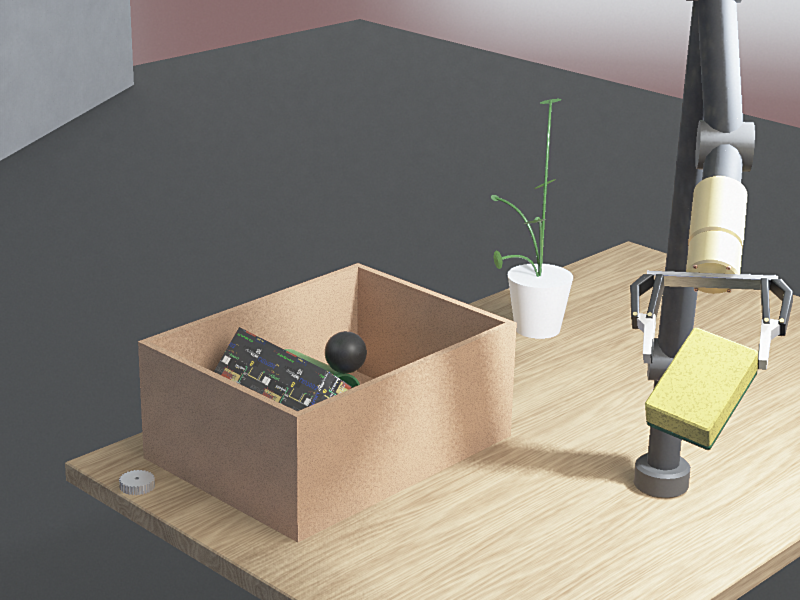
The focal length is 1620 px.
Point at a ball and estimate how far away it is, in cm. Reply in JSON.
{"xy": [345, 352], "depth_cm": 214.0}
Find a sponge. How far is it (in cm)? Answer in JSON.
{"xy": [701, 388], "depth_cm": 158.5}
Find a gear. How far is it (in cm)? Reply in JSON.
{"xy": [137, 482], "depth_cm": 207.1}
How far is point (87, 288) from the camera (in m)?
4.994
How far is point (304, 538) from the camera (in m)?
1.974
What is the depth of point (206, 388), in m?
2.014
